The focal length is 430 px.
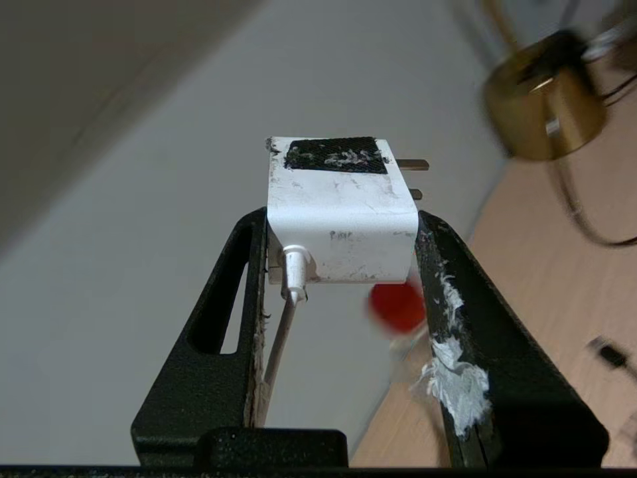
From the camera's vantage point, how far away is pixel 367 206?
5.30 inches

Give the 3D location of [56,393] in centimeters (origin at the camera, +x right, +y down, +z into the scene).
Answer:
(-17.8, 10.5, 29.0)

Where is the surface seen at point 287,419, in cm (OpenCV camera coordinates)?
(-2.8, 16.1, 38.9)

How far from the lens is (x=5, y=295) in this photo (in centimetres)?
27.7

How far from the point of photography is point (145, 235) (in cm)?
32.9

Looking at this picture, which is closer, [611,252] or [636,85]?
[611,252]

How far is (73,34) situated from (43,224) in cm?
13.7

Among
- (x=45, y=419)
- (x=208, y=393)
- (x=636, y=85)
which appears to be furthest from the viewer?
(x=636, y=85)

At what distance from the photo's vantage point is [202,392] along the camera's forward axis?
0.080 metres

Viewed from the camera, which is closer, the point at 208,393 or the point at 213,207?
the point at 208,393

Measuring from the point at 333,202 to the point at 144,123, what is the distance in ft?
0.830

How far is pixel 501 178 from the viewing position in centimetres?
58.4

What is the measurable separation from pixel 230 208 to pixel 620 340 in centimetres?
32.7

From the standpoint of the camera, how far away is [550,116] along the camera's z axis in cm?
51.1

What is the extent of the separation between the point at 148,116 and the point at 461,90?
0.386 m

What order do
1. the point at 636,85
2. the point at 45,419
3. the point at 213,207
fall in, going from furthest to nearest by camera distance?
the point at 636,85 → the point at 213,207 → the point at 45,419

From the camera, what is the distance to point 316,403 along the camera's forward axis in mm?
406

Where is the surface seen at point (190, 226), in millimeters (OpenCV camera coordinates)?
(-104, -10, 348)

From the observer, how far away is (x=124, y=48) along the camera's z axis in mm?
327

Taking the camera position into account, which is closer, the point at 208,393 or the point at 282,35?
the point at 208,393

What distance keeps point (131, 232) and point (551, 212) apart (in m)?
0.426

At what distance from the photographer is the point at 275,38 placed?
40.3cm

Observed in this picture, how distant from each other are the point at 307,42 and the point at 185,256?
0.780ft
